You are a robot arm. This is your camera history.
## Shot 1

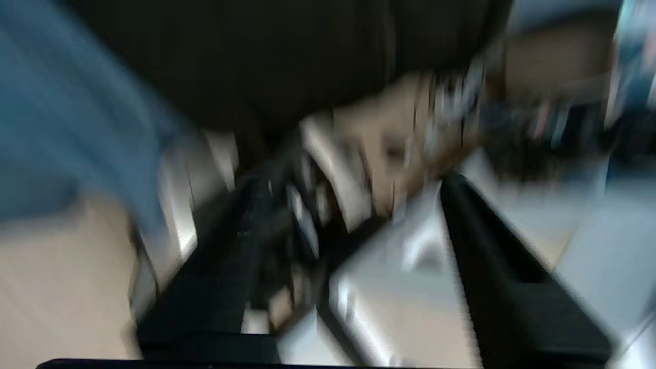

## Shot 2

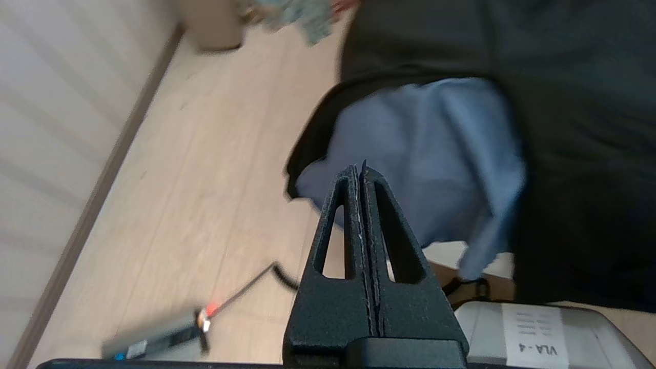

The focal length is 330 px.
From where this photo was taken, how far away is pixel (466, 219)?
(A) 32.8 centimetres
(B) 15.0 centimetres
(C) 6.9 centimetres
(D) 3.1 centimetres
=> A
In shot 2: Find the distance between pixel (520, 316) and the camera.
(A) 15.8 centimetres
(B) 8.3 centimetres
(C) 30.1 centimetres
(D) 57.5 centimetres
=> D
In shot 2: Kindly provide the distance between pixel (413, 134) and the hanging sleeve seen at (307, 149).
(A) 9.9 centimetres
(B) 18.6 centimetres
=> B
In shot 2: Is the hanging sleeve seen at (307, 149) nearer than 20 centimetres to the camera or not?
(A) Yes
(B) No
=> B
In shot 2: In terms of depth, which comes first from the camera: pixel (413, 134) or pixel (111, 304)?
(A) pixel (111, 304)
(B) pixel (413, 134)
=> B
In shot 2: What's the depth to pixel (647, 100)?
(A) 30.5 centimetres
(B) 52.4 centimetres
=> A
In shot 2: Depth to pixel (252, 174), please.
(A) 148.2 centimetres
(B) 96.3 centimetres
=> B
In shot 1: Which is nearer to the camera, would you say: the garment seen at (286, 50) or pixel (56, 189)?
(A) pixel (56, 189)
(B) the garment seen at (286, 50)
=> A
